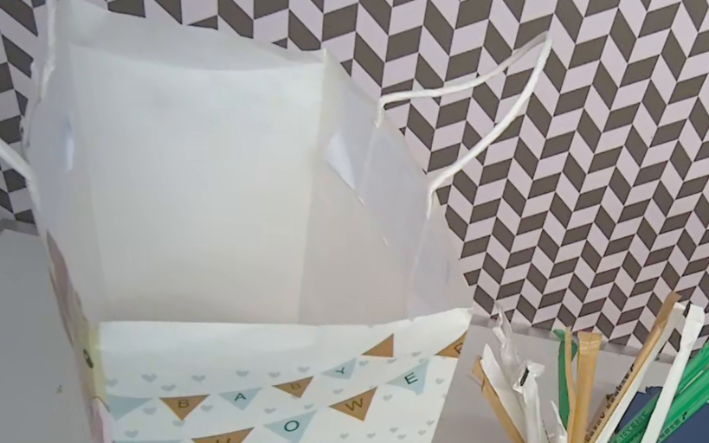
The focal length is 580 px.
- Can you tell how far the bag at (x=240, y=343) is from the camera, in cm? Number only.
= 18.4
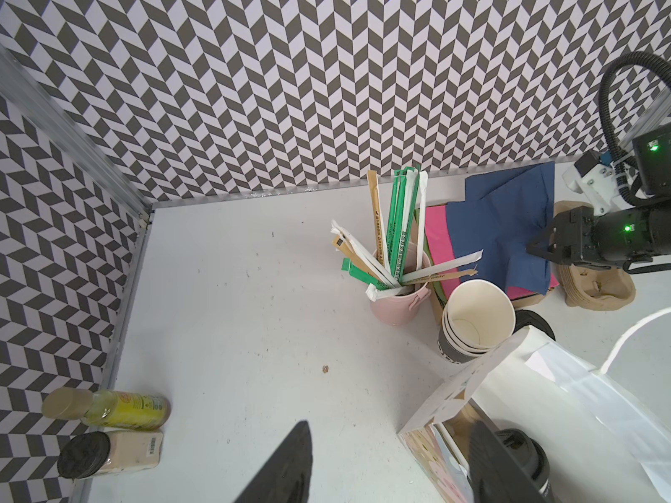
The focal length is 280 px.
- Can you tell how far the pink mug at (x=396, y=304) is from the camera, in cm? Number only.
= 42.2
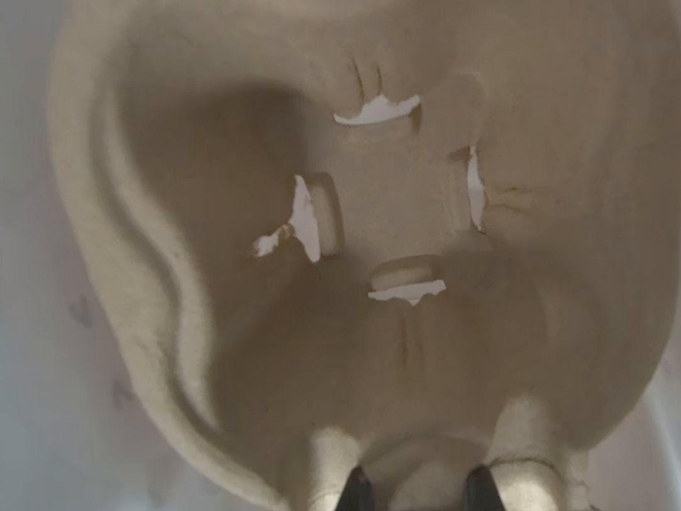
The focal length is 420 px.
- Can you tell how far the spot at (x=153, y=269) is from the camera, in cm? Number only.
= 8.9
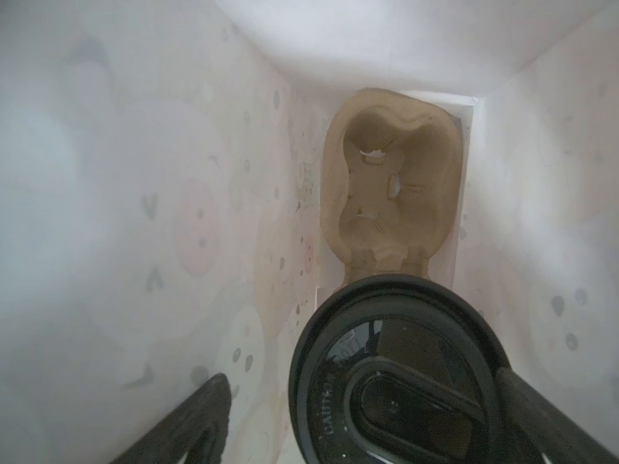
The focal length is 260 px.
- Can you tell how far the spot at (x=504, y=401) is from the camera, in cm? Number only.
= 7.6
